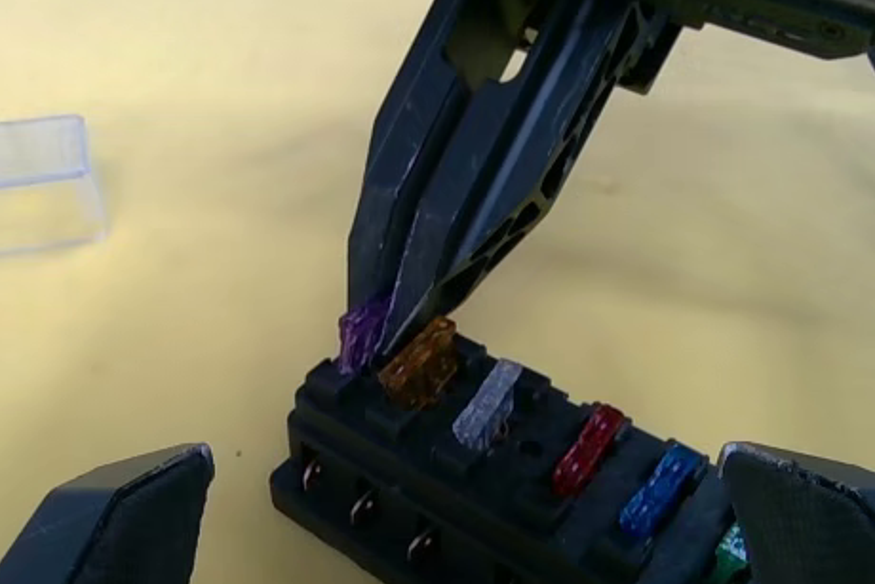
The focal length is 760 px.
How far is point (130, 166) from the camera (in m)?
0.243
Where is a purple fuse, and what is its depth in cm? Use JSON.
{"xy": [360, 324], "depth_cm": 14.3}
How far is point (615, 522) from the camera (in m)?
0.126
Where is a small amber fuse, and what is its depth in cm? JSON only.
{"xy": [423, 368], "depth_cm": 14.0}
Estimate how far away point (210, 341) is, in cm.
19.4
